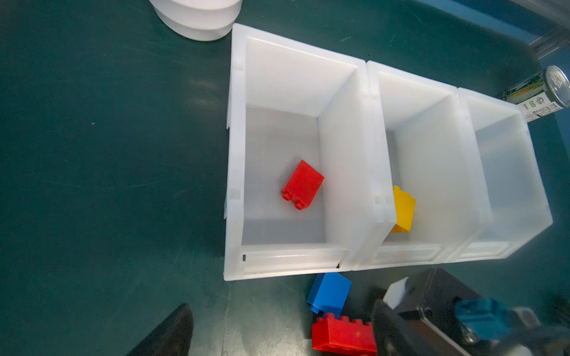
(1) The gripper stays where it is. In which sideways direction in the picture should the yellow lego @ column 404, row 202 be moved to line up with it?
Solution: left
(2) which way do i move the gripper sideways to line up with the blue lego @ column 331, row 286?
Solution: right
(3) Which vertical direction in the frame gets the blue lego @ column 331, row 286 over to the yellow lego @ column 404, row 202?
Solution: up
(4) Does pushing the gripper 4 cm ahead make its fingertips overshoot the blue lego @ column 331, row 286? Reply YES or NO.
Solution: NO
